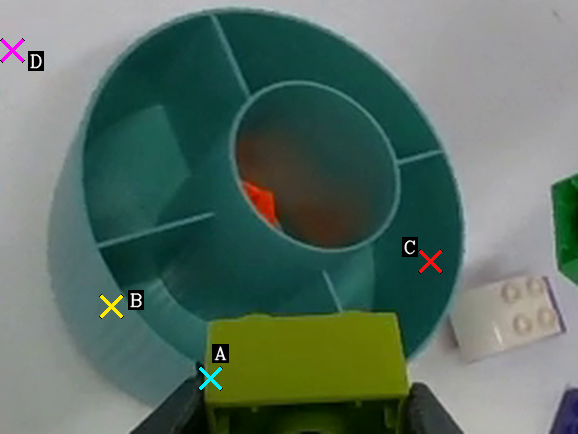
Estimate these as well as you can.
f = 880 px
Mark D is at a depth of 39.9 centimetres.
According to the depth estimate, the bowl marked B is 28.5 centimetres from the camera.
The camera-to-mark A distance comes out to 13.4 centimetres.
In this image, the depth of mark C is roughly 35.6 centimetres.
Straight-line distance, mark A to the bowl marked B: 15.8 centimetres.
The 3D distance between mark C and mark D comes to 20.4 centimetres.
